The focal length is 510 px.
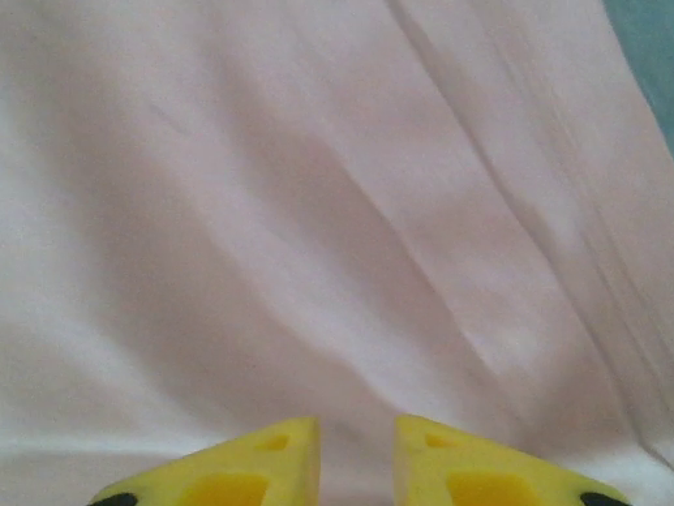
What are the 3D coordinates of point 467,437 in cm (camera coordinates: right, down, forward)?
(2.0, 2.9, 7.9)

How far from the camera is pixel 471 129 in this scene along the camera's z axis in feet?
0.382

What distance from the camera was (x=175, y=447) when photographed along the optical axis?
5.23 inches

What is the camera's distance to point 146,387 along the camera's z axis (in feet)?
0.426

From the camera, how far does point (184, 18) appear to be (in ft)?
0.373

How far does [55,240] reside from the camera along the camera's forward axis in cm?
12.4

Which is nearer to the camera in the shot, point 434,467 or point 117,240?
point 434,467

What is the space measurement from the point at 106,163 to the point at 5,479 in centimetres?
8.7

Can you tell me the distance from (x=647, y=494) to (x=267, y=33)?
151 mm

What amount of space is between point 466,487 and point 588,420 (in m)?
0.076

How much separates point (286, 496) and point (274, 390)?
0.218ft

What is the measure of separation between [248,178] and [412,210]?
39mm

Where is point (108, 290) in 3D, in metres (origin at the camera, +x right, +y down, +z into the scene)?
(-0.055, 0.009, 0.125)

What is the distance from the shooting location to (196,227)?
122 millimetres

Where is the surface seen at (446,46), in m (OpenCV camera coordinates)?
(0.025, -0.047, 0.113)

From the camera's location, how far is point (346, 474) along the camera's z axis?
13.3 centimetres

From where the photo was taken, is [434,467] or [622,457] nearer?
[434,467]

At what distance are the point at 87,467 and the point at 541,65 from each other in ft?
0.492

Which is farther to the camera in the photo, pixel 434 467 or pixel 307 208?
pixel 307 208

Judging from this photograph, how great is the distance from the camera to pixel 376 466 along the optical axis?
132 mm

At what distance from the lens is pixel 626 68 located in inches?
4.46
